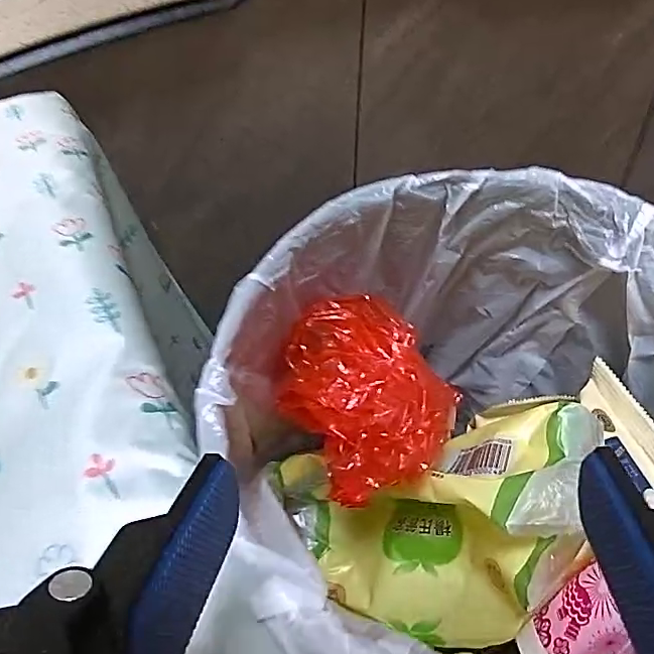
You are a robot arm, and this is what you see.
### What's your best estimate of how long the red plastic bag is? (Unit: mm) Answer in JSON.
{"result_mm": 86}

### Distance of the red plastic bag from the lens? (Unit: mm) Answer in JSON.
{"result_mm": 246}

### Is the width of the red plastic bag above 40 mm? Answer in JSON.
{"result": true}

